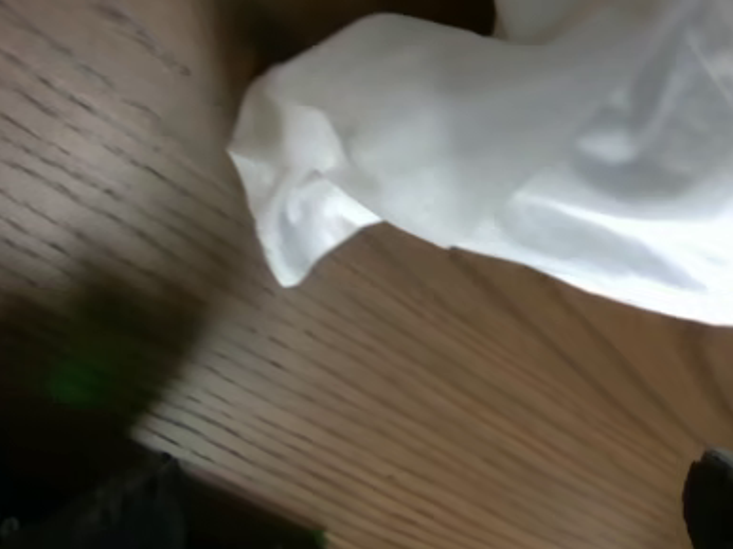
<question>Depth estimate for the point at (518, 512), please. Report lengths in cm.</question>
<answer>23.7</answer>
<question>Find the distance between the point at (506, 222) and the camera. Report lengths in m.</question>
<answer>0.141</answer>
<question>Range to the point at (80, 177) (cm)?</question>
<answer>16.3</answer>
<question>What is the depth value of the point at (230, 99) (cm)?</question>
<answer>16.0</answer>
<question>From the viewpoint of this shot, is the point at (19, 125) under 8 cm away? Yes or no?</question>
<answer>no</answer>
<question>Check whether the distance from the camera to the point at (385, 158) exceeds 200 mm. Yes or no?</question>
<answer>no</answer>
